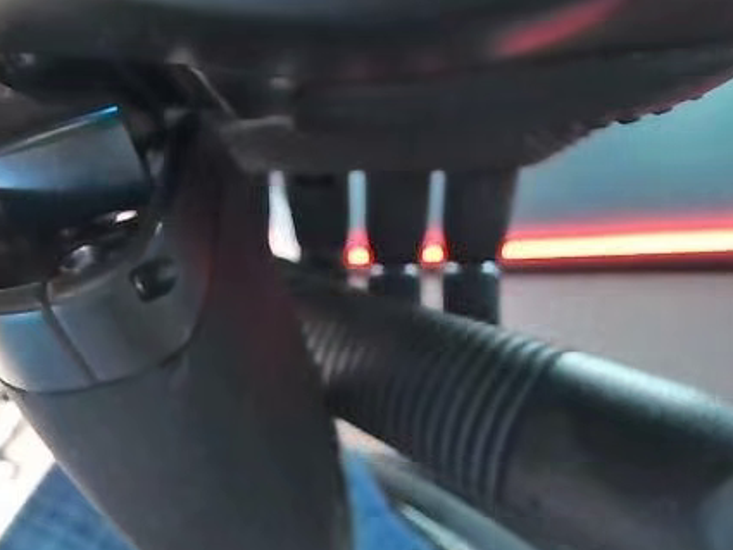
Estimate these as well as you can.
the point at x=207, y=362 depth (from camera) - 2.6 inches.
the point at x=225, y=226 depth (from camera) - 2.7 inches.
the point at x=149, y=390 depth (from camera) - 2.4 inches.
